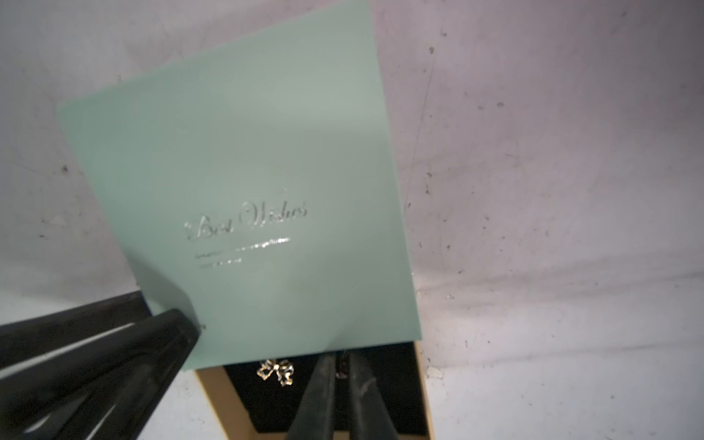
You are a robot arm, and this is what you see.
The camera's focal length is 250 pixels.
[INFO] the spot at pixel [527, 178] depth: 9.6 centimeters
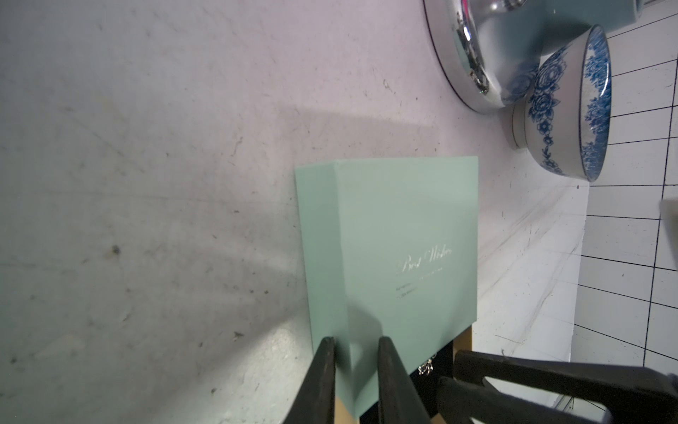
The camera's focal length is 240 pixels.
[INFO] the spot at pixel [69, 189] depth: 6.5 centimeters
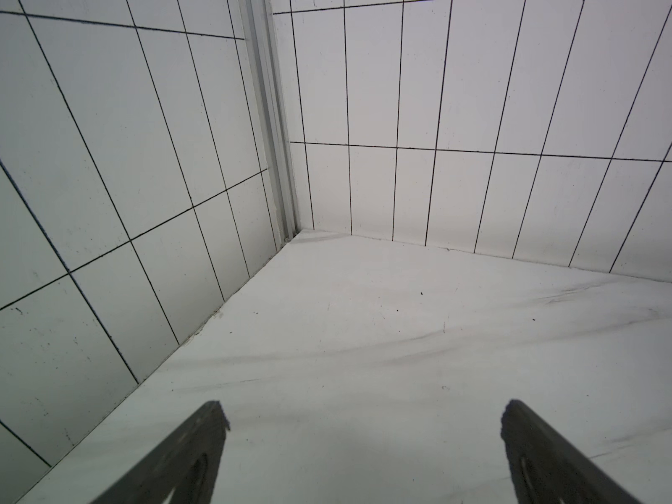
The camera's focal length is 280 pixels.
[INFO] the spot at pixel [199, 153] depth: 38.6 centimeters
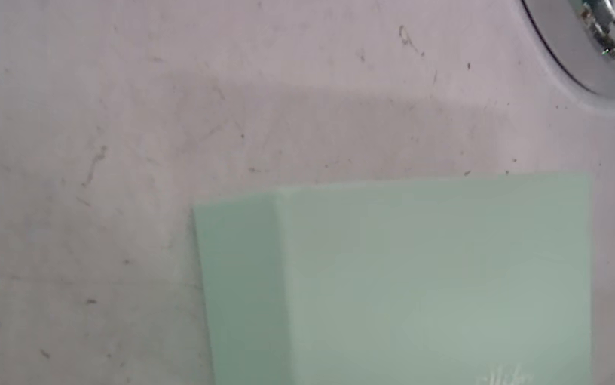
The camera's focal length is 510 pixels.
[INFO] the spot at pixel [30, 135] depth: 8.9 centimeters
